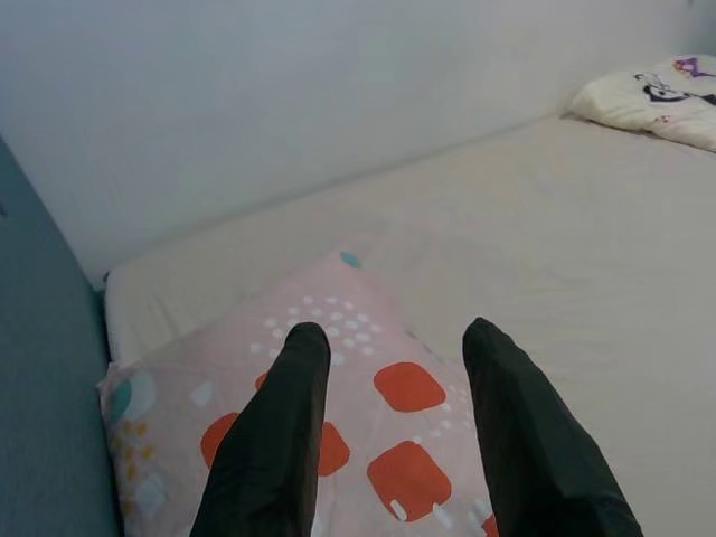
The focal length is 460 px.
Now find how far pixel <289, 195> is from pixel <312, 124>.
[a] 0.08 m
[b] 0.28 m
[c] 0.04 m
[d] 0.15 m
=> d
closest to cam between pixel <298, 241> and pixel <176, 435>?
[a] pixel <176, 435>
[b] pixel <298, 241>
=> a
What distance separates pixel <176, 435> from pixel <195, 233>?
[a] 0.54 m
[b] 0.30 m
=> a
In this picture, how far from the camera is pixel <257, 219>?
[a] 0.89 m
[b] 1.50 m
=> a
Work out how far pixel <289, 195> is from the camera's viewpoint.
[a] 0.24 m
[b] 0.94 m
[c] 0.47 m
[d] 0.12 m
=> b
